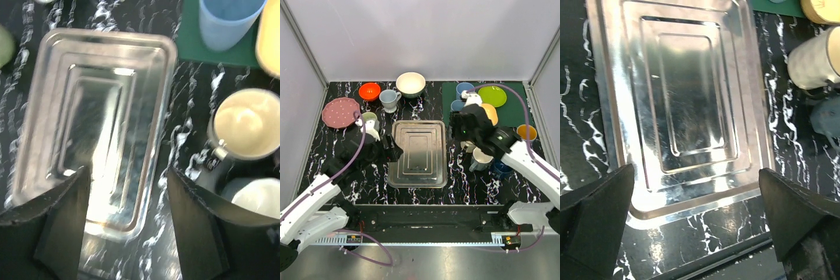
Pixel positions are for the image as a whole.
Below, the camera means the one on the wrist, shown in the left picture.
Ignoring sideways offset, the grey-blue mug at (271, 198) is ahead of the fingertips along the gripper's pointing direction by 2.7 cm.
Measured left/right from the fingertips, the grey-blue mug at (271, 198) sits 15.0 cm to the right.
